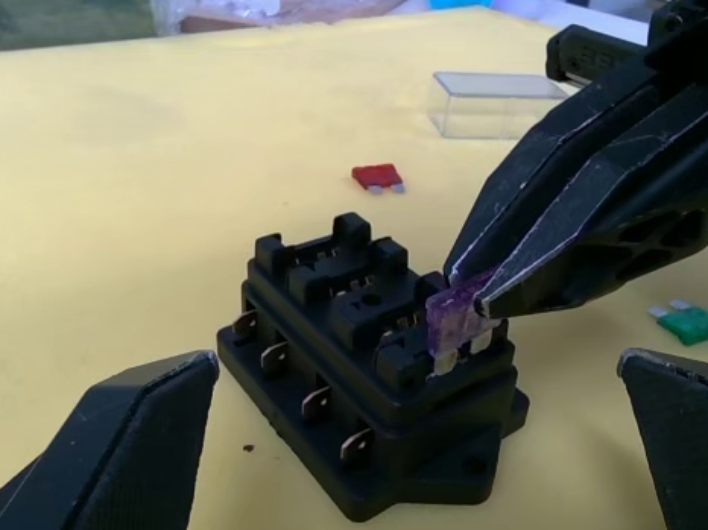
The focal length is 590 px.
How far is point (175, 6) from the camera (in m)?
0.53
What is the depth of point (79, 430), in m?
0.07
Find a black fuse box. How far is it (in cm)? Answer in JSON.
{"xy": [374, 378], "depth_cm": 11.9}
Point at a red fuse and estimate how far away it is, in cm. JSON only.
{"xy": [377, 179], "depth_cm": 25.5}
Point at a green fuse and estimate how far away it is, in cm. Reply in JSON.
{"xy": [687, 321], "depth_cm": 17.9}
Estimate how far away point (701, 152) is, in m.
0.10
